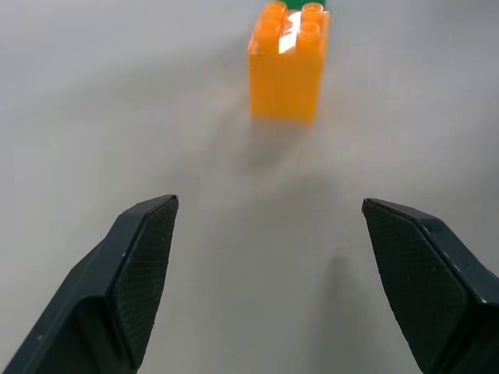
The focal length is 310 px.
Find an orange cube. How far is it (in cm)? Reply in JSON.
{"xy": [288, 63], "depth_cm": 14.4}
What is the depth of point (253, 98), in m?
0.17
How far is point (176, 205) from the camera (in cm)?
10.1
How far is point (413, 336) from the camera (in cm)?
7.1
